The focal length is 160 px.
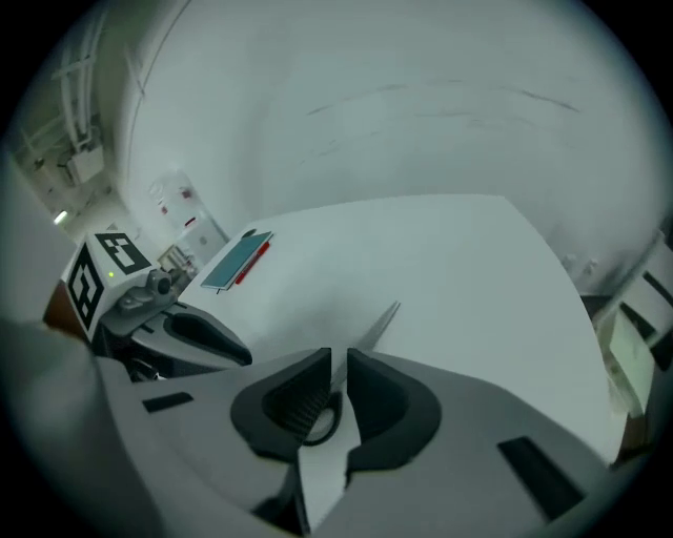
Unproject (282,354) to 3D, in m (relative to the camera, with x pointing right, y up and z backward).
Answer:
(-0.071, -0.109, -0.183)

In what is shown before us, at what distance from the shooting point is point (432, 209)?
31.8 cm

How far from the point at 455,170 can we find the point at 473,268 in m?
0.456

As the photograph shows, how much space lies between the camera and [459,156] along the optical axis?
380 millimetres

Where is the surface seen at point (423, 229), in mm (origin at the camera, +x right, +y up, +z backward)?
(163, 76, -278)

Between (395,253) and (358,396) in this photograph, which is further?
(395,253)

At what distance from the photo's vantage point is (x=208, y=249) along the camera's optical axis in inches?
43.90

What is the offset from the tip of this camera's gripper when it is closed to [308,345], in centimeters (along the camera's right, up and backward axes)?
(-2.9, -4.1, -7.7)

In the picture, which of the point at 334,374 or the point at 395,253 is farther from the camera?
the point at 395,253

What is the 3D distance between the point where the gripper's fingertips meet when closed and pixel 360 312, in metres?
0.098

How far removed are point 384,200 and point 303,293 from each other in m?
0.339

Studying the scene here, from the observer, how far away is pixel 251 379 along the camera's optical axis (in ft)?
0.199

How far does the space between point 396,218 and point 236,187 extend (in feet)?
3.150

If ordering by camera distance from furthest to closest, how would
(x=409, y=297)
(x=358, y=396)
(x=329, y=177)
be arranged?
(x=329, y=177) > (x=409, y=297) > (x=358, y=396)

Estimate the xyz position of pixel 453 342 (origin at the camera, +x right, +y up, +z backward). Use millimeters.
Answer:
(122, -77, -138)

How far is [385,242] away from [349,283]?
0.108 m

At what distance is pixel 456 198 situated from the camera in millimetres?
329

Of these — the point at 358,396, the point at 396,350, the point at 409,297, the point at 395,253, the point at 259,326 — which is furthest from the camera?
the point at 395,253

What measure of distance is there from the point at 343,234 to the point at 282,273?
0.495 feet

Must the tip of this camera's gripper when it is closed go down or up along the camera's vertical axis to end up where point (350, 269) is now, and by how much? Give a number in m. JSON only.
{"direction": "up", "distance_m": 0.053}

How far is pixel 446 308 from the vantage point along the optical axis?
16.6cm

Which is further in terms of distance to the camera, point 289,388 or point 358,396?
point 358,396

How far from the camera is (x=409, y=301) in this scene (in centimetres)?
18.9

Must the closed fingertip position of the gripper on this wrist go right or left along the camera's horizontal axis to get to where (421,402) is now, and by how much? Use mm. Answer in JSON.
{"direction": "right", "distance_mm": 38}

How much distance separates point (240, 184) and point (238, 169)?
0.295 ft

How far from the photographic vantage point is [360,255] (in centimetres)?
27.5

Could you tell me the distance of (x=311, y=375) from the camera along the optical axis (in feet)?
0.275
